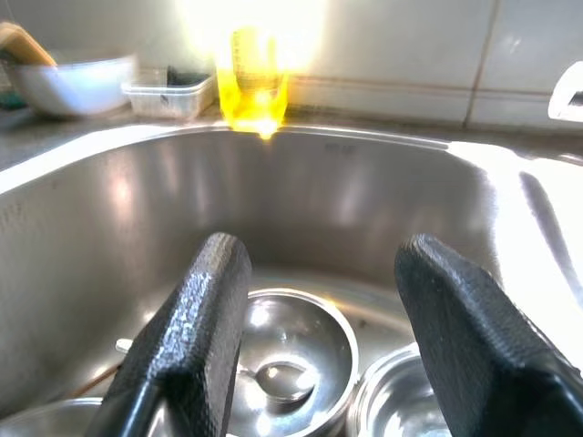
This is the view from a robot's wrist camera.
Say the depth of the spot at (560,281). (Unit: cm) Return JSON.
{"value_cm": 26.8}
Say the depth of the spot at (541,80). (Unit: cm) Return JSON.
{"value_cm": 32.5}
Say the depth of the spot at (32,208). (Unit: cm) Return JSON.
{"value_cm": 27.2}
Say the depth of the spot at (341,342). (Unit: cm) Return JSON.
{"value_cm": 31.4}
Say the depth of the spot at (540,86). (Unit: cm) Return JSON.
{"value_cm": 32.7}
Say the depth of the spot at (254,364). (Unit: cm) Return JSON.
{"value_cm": 33.0}
